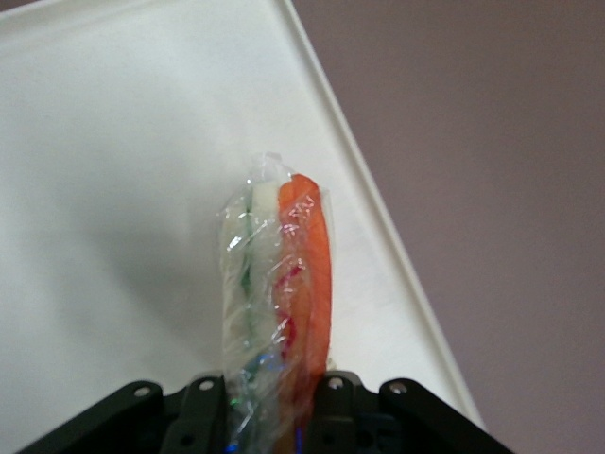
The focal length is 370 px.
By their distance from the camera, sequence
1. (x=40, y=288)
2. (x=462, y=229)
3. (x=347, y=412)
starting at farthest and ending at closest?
(x=462, y=229) > (x=40, y=288) > (x=347, y=412)

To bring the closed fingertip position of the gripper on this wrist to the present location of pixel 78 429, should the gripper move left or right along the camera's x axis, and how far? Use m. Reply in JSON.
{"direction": "left", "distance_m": 0.047}

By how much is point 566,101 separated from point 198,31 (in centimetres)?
25.0

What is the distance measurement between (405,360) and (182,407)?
6.27 inches

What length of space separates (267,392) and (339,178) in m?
0.14

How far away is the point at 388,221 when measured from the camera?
22.4 centimetres

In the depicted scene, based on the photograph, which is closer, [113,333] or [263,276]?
[263,276]

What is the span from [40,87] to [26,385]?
16.4cm

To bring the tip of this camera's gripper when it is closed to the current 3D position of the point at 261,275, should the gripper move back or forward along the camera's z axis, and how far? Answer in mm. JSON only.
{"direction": "back", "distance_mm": 27}

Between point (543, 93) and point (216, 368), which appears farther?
point (543, 93)

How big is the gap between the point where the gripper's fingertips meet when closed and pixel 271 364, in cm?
3.9

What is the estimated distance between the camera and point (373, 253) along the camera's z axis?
22.5cm

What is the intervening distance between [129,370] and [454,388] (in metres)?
0.19

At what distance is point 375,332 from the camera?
22.1 cm

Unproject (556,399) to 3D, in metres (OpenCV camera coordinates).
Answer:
(0.163, 0.113, 0.236)

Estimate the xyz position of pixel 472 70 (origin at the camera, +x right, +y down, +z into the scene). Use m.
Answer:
(0.111, -0.105, 0.242)

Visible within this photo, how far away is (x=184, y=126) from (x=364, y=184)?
0.11 m

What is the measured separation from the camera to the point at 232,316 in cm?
12.8

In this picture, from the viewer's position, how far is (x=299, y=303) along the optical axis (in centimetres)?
12.4

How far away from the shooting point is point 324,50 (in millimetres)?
228

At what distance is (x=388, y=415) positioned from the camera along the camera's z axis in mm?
101

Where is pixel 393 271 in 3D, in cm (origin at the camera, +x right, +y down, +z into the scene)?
(5.4, 2.7, 22.5)

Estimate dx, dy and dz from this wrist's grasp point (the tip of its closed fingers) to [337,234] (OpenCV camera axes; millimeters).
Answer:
(29, -49, 68)

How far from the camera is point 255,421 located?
0.11 metres

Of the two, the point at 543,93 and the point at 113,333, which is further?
the point at 543,93

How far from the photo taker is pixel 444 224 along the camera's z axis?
23.2cm

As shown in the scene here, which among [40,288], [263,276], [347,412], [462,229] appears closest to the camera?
[347,412]
